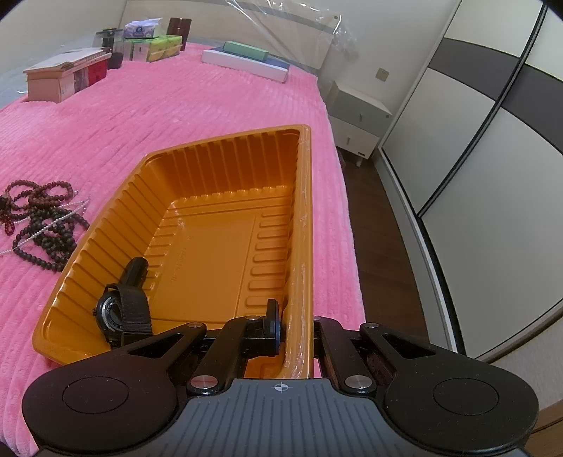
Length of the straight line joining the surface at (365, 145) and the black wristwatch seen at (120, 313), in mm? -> That's roughly 1777 mm.
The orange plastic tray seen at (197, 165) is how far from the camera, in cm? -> Maybe 28 cm.
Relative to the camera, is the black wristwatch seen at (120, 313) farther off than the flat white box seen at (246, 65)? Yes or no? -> no
